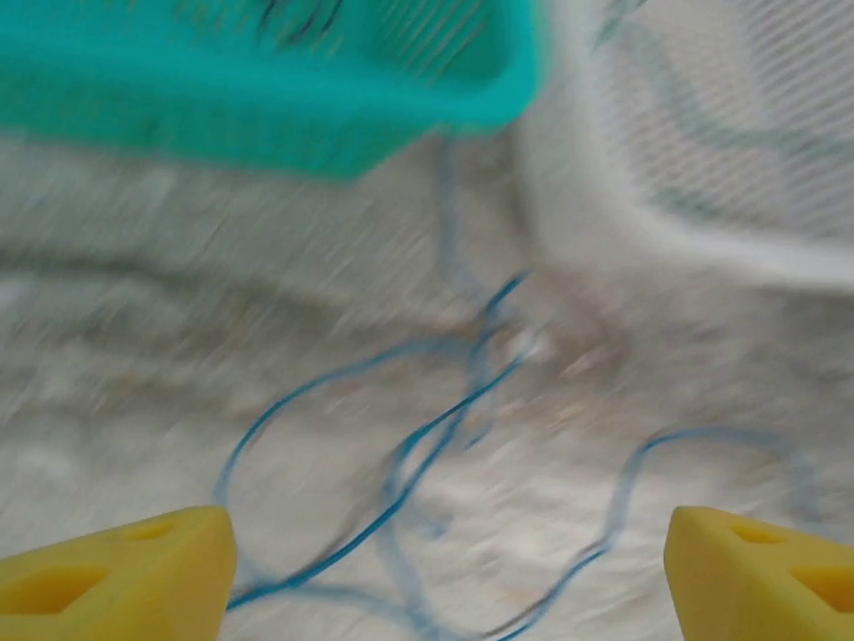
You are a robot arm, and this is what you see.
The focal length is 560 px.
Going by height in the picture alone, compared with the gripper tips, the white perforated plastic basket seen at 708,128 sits higher.
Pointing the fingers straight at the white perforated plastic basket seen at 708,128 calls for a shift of 0.167 m to the right and 0.035 m up.
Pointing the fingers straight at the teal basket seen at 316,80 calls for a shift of 0.036 m to the left and 0.068 m up.
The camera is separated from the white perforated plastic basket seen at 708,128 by 0.356 m.
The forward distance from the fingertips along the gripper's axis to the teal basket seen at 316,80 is 0.093 m.
